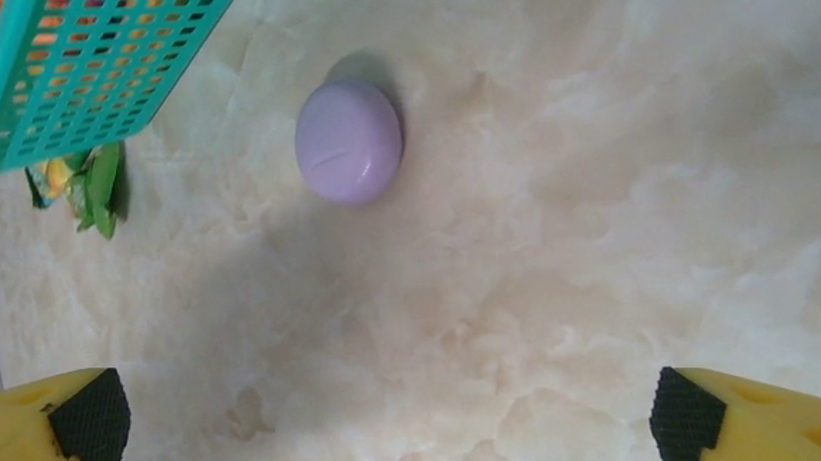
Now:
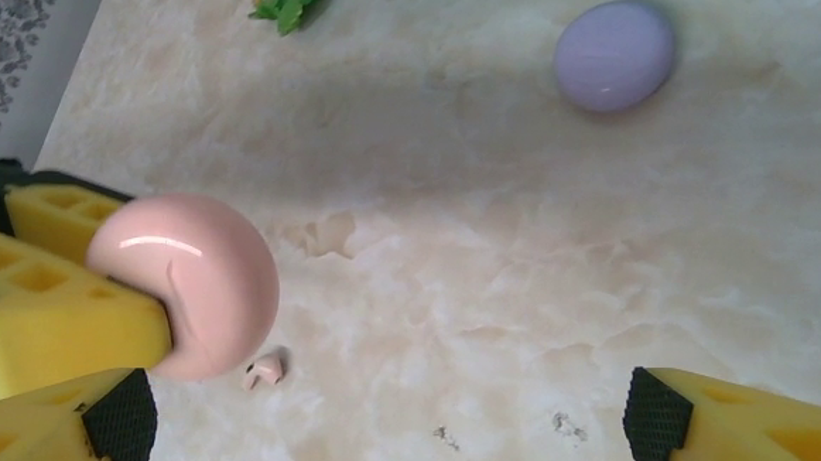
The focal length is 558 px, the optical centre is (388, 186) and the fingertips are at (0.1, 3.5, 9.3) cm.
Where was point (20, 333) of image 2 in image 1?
out of view
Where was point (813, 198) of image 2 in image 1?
[581, 204]
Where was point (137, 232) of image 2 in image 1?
out of view
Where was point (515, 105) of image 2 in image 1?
[309, 218]
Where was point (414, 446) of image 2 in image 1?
out of view
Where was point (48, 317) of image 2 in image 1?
out of view
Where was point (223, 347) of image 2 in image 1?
out of view
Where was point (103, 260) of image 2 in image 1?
out of view
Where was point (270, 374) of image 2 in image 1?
out of view
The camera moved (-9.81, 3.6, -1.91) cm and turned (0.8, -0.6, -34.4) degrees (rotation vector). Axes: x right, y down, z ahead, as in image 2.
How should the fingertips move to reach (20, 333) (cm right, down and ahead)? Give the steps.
Match in image 1: out of view, so can't triangulate
Depth by eye ≈ 11.4 cm
Right of the camera = (x - centre x) · depth / focal length = (20 - 388) · 11.4 / 558 = -7.5 cm
Down from the camera = (y - centre y) · depth / focal length = (333 - 186) · 11.4 / 558 = 3.0 cm
From the fingertips = (right, down, depth) - fingertips = (-7.5, 3.0, 11.4) - (0.1, 3.5, 9.3) = (-7.6, -0.5, 2.1) cm
If I closed now, would that point be between the fingertips? no
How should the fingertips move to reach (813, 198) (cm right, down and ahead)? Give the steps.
Match in image 1: (581, 204)
Lens distortion: small
Corrected for the turn = (581, 204) rotated by (-0.8, 0.6, 34.4) degrees = (541, 320)
Shift in x = 541 - 813 = -272 px
Pixels from centre = 541 - 388 = 153 px
Depth = (focal length · move right - pixels from centre · move ahead) / shift = (558 · (-9.81) - 153 · (-1.91)) / (-272) = (-5473.98 - (-292.23)) / (-272) = -5181.75 / (-272) = 19.1 cm
Right of the camera ≈ 14.8 cm
Down from the camera ≈ 0.4 cm
From the fingertips = (right, down, depth) - fingertips = (14.8, 0.4, 19.1) - (0.1, 3.5, 9.3) = (14.7, -3.1, 9.8) cm
If I closed now, would that point be between the fingertips? no
